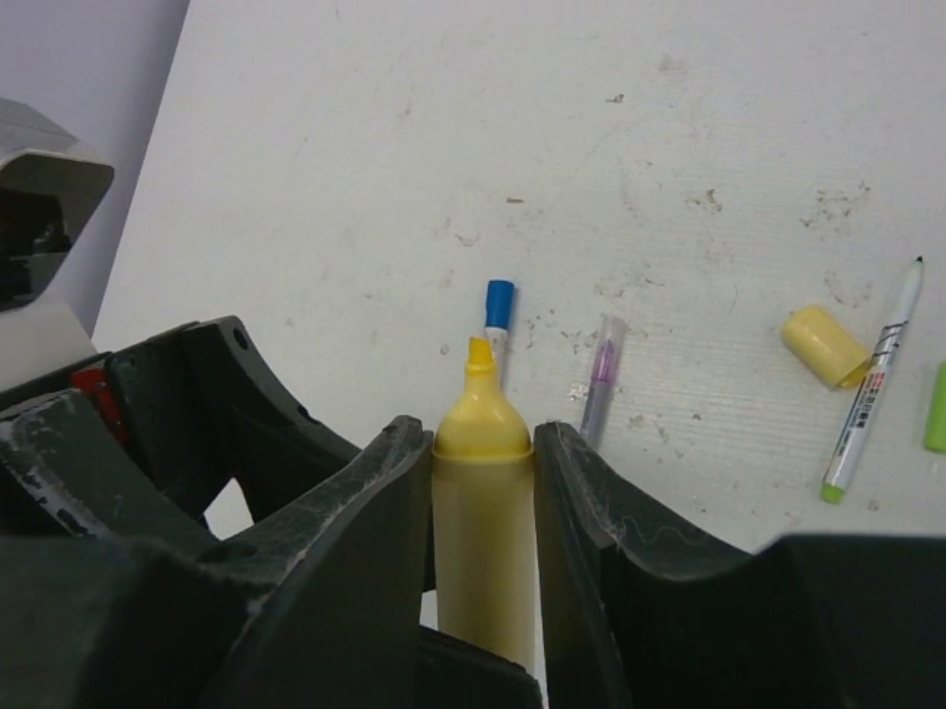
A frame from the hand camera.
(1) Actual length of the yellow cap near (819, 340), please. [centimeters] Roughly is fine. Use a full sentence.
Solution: The span of the yellow cap near (819, 340) along its longest direction is 5 cm.
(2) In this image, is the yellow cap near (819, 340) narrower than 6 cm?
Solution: yes
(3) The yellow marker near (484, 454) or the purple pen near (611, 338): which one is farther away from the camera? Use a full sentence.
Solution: For the yellow marker near (484, 454) versus the purple pen near (611, 338), the deeper object is the purple pen.
